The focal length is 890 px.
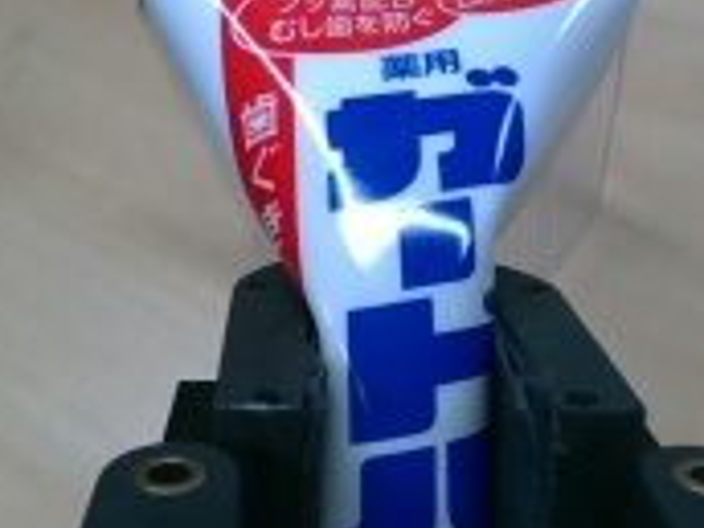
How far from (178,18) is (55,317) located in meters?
0.23

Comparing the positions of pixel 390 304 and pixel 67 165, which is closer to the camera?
pixel 390 304

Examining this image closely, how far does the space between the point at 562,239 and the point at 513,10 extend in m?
0.20

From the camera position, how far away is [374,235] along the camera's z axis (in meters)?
0.09

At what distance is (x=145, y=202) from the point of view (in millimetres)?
331

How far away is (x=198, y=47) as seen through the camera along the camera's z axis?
3.66 inches

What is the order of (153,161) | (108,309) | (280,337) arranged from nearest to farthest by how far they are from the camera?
(280,337)
(108,309)
(153,161)

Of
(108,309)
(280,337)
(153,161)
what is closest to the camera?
(280,337)

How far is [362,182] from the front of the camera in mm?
89

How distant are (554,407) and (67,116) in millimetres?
333

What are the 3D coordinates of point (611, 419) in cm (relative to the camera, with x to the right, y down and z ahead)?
(2.2, 1.3, 7.5)

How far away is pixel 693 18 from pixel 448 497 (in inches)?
11.79

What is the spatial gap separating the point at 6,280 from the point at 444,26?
10.57 inches

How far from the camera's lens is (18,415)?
0.28 m

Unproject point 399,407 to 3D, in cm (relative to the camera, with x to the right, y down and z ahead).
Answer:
(0.5, 1.4, 8.9)

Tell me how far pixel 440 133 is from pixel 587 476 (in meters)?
0.04

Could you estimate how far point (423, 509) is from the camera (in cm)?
8.9

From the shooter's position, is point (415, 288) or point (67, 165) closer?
point (415, 288)

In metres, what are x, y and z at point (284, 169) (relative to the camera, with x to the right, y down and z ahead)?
(-0.007, -0.009, 0.090)

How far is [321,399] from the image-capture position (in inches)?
3.35

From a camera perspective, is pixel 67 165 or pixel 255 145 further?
pixel 67 165

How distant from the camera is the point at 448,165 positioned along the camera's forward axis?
90 millimetres

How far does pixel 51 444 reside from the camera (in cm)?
27.7
